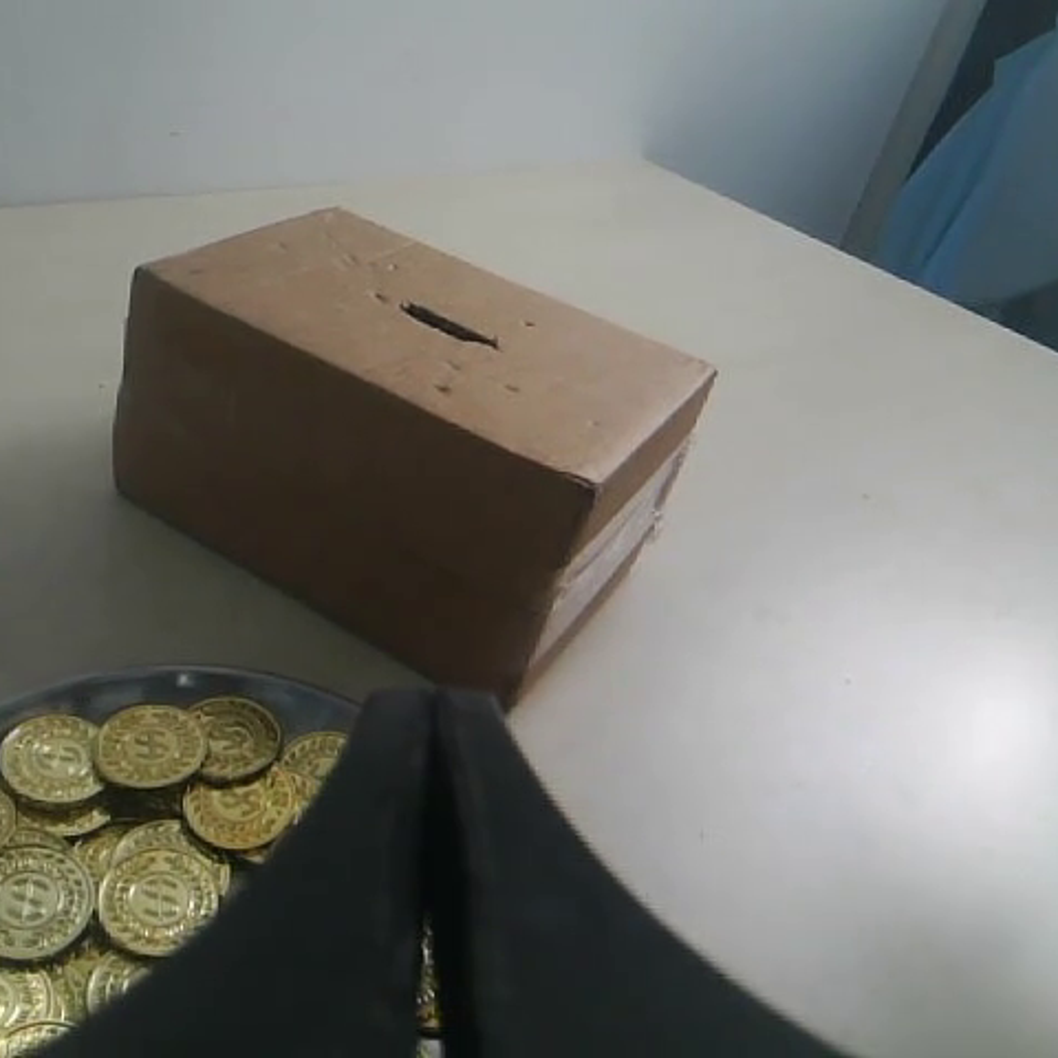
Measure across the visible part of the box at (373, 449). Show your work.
True size ~ 16.4 cm
Opposite edges: (308, 602), (454, 259)
Size in pixels = sqrt((454 - 308)**2 + (602 - 259)**2) = 373 px
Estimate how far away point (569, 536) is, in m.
0.35
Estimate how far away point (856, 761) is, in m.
0.42
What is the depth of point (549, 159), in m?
1.03
